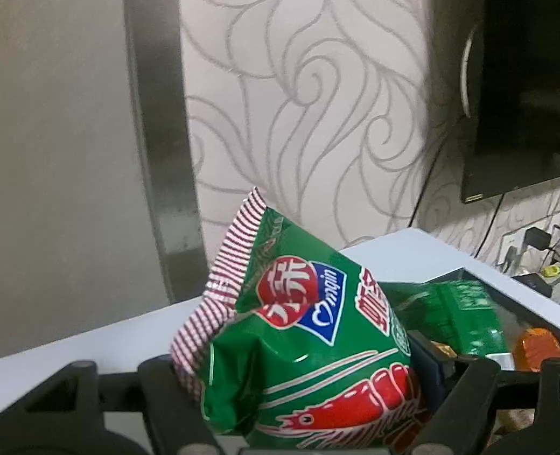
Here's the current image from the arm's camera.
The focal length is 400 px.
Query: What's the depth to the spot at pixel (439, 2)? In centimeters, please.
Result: Approx. 56.3 cm.
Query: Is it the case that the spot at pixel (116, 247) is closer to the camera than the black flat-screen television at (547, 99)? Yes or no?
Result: Yes.
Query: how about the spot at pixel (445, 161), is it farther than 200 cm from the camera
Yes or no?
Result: No.
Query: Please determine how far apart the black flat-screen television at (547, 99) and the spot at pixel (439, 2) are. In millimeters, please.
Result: Approx. 312 mm.
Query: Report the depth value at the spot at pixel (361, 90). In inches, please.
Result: Approx. 22.4 in.
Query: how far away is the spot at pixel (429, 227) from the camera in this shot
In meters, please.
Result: Approx. 0.743 m.
